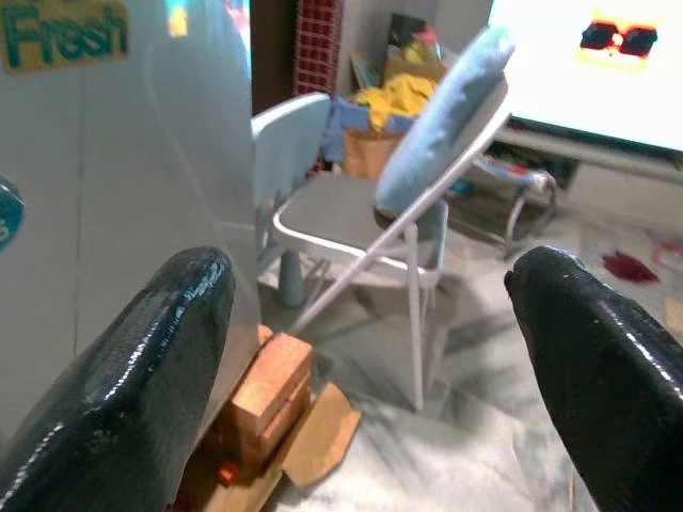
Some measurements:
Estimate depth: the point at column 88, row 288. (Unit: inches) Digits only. 15.4
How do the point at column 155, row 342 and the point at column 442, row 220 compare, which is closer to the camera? point at column 155, row 342
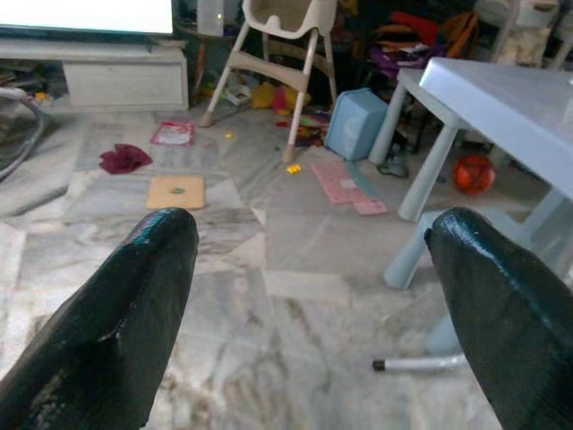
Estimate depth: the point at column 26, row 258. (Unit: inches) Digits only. 41.7
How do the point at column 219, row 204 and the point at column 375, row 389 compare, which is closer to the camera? point at column 375, row 389
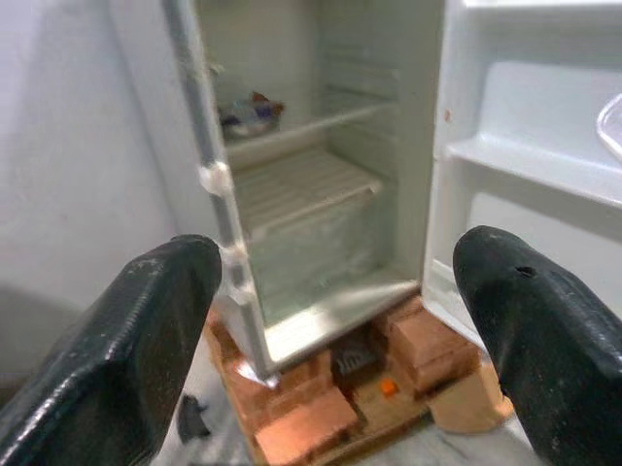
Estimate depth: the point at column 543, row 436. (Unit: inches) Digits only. 2.7
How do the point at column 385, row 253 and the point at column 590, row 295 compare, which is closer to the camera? point at column 590, row 295
